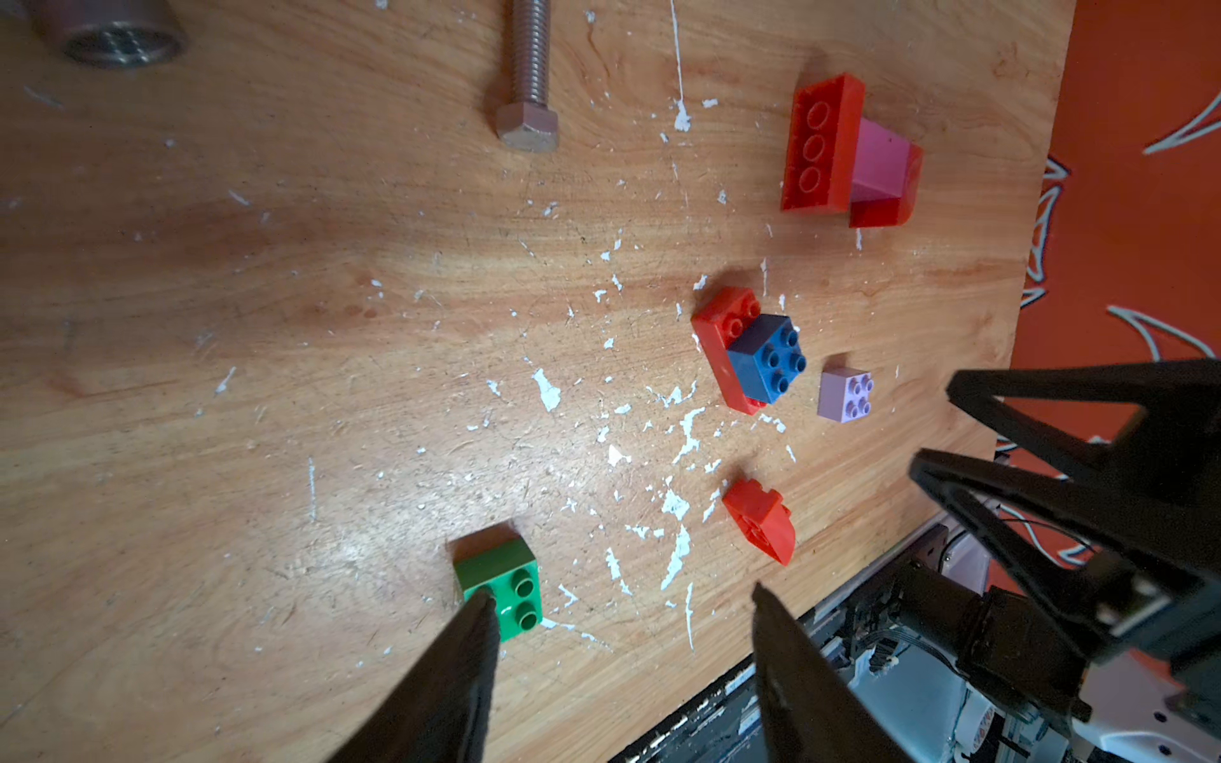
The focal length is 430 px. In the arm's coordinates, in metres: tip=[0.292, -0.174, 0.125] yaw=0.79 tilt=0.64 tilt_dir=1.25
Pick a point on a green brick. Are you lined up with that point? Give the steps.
Green brick: at (502, 568)
Where the gripper would land if lowered vertically: (475, 452)
Error right in the picture: about 0.005 m
Error up in the picture: about -0.045 m
Picture right, in the arm's axes = (cos(yaw), sin(yaw)) = (cos(0.79), sin(0.79)) = (0.704, 0.710)
Picture up, in the arm's axes = (-sin(yaw), cos(yaw)) = (-0.710, 0.704)
Move = error right * picture right + error up * picture up = 0.005 * (0.704, 0.710) + (-0.045) * (-0.710, 0.704) = (0.035, -0.028) m
New position = tip + move = (0.292, -0.174) + (0.035, -0.028) = (0.327, -0.202) m
Length of the move = sqrt(0.035^2 + (-0.028)^2) = 0.045 m
Lined up (within 0.02 m)? 0.045 >= 0.02, so no
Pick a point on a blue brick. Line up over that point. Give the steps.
Blue brick: at (765, 353)
Where the gripper would land if lowered vertically: (475, 452)
Error right in the picture: about 0.139 m
Error up in the picture: about 0.033 m
Picture right, in the arm's axes = (cos(yaw), sin(yaw)) = (cos(0.79), sin(0.79)) = (0.704, 0.710)
Picture up, in the arm's axes = (-sin(yaw), cos(yaw)) = (-0.710, 0.704)
Move = error right * picture right + error up * picture up = 0.139 * (0.704, 0.710) + 0.033 * (-0.710, 0.704) = (0.074, 0.122) m
New position = tip + move = (0.292, -0.174) + (0.074, 0.122) = (0.366, -0.052) m
Length of the move = sqrt(0.074^2 + 0.122^2) = 0.143 m
Lined up to begin with (within 0.02 m)? 0.143 >= 0.02, so no
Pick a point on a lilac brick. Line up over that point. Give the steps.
Lilac brick: at (846, 385)
Where the gripper would land if lowered vertically: (475, 452)
Error right in the picture: about 0.253 m
Error up in the picture: about -0.001 m
Picture right, in the arm's axes = (cos(yaw), sin(yaw)) = (cos(0.79), sin(0.79)) = (0.704, 0.710)
Picture up, in the arm's axes = (-sin(yaw), cos(yaw)) = (-0.710, 0.704)
Move = error right * picture right + error up * picture up = 0.253 * (0.704, 0.710) + (-0.001) * (-0.710, 0.704) = (0.179, 0.179) m
New position = tip + move = (0.292, -0.174) + (0.179, 0.179) = (0.471, 0.005) m
Length of the move = sqrt(0.179^2 + 0.179^2) = 0.253 m
Lined up to begin with (within 0.02 m)? 0.253 >= 0.02, so no
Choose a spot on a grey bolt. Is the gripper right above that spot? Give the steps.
Grey bolt: at (528, 123)
Where the gripper would land if lowered vertically: (475, 452)
Error right in the picture: about 0.019 m
Error up in the picture: about 0.119 m
Picture right, in the arm's axes = (cos(yaw), sin(yaw)) = (cos(0.79), sin(0.79)) = (0.704, 0.710)
Picture up, in the arm's axes = (-sin(yaw), cos(yaw)) = (-0.710, 0.704)
Move = error right * picture right + error up * picture up = 0.019 * (0.704, 0.710) + 0.119 * (-0.710, 0.704) = (-0.071, 0.097) m
New position = tip + move = (0.292, -0.174) + (-0.071, 0.097) = (0.221, -0.077) m
Length of the move = sqrt((-0.071)^2 + 0.097^2) = 0.120 m
Lined up (within 0.02 m)? 0.120 >= 0.02, so no
